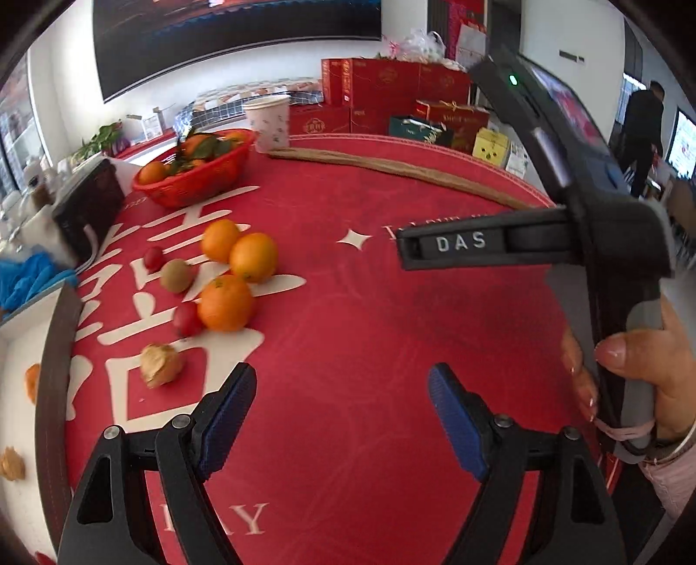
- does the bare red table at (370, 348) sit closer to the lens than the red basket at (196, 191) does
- yes
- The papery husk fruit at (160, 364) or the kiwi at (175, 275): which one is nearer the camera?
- the papery husk fruit
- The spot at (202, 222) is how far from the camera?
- 23.9 centimetres
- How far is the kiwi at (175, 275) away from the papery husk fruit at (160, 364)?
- 7.3 centimetres
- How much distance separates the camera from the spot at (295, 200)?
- 25.3 centimetres
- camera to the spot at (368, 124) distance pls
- 118.7 centimetres
